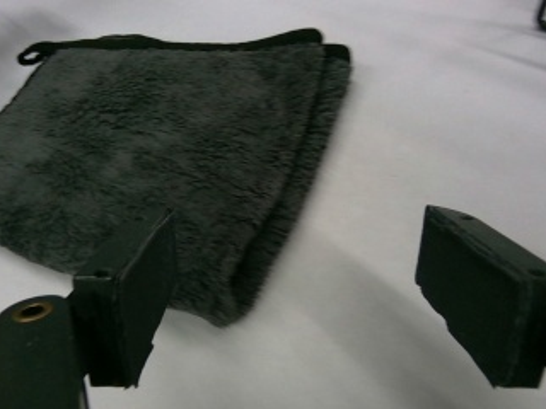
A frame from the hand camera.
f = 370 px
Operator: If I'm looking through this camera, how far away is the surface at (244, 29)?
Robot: 245 mm
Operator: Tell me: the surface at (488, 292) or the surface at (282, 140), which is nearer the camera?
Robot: the surface at (488, 292)
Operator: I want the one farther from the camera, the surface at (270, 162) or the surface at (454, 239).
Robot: the surface at (270, 162)
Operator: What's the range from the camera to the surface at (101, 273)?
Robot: 66 mm
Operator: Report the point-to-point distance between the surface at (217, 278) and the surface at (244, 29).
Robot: 183 mm
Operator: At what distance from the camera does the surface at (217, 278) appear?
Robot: 131 mm
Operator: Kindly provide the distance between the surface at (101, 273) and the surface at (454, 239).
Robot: 74 mm
